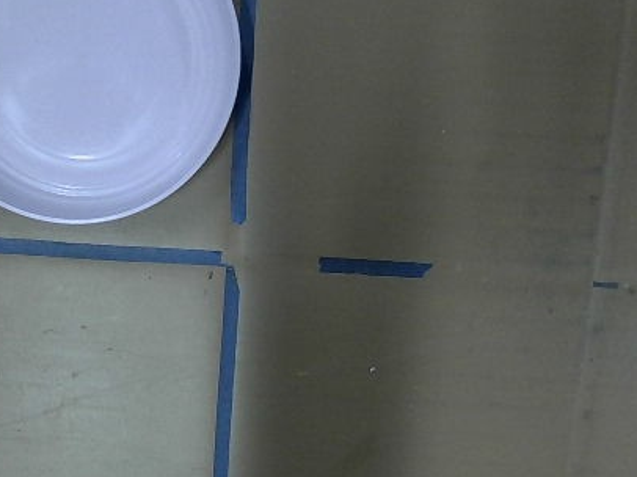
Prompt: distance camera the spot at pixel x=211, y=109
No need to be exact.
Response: 45 cm

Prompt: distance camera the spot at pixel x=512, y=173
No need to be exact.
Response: 49 cm

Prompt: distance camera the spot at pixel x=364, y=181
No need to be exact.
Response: 48 cm

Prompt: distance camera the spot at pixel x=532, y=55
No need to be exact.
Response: 48 cm

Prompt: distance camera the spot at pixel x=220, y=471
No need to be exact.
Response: 49 cm

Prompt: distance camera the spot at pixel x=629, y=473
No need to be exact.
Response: 51 cm

